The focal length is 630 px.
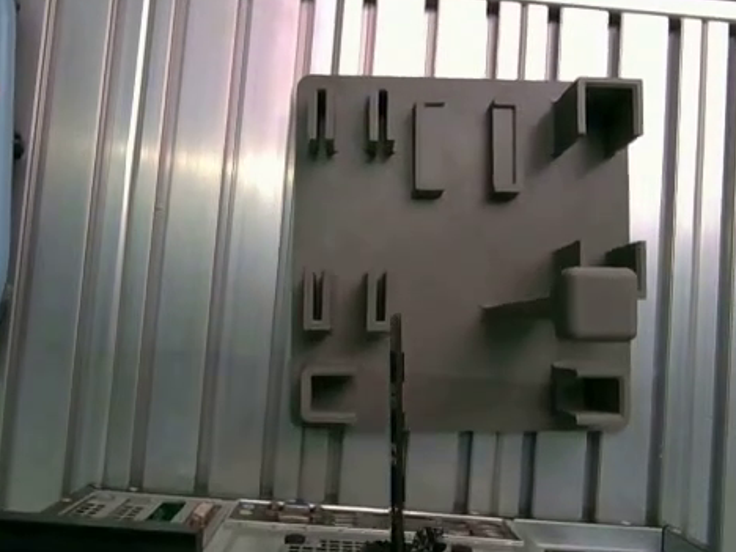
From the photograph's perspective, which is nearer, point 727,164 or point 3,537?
point 3,537

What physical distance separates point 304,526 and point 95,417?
5.84 inches

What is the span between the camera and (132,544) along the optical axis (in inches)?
9.09

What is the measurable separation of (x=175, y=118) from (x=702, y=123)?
0.335 meters

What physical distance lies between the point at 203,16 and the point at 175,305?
0.184m

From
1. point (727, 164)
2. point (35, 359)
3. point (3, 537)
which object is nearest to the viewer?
point (3, 537)

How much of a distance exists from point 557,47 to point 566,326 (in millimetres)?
239

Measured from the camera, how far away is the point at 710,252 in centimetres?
39.7

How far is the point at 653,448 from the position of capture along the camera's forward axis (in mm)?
382

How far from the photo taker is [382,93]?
14.58 inches

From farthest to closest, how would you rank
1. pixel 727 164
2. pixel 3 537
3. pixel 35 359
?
pixel 727 164
pixel 35 359
pixel 3 537

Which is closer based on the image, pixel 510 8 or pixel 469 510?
pixel 469 510

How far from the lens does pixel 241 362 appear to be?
37.6 cm

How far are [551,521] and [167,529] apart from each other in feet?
0.779

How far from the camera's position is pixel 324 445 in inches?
14.73

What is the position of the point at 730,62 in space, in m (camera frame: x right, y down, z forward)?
(0.236, -0.139, 0.413)

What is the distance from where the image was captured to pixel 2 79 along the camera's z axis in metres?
0.347

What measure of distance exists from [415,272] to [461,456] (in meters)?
0.117

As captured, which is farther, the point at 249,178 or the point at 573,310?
the point at 249,178

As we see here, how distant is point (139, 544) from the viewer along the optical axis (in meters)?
0.231

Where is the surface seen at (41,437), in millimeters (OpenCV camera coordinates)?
(-197, 98, 366)

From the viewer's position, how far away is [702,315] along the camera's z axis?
0.392m

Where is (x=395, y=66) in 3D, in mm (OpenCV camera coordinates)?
(17, -131, 400)
